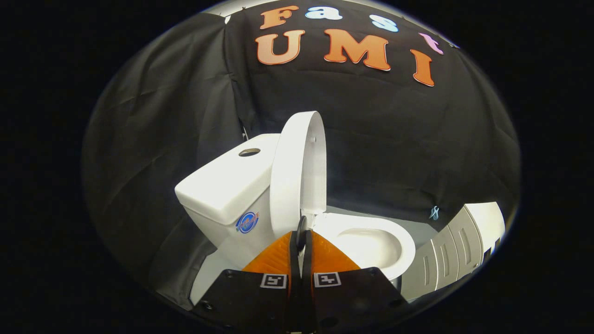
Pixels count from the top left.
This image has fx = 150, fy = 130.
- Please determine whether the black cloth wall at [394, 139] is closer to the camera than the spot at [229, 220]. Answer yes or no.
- no
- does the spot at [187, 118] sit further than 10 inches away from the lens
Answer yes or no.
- yes
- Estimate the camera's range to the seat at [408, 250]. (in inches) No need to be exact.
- Approximately 15 inches.
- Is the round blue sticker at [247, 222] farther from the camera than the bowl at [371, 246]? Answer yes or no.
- no
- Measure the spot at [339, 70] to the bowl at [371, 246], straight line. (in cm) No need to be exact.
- Looks like 112 centimetres.
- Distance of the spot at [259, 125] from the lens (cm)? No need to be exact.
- Roughly 116 centimetres.
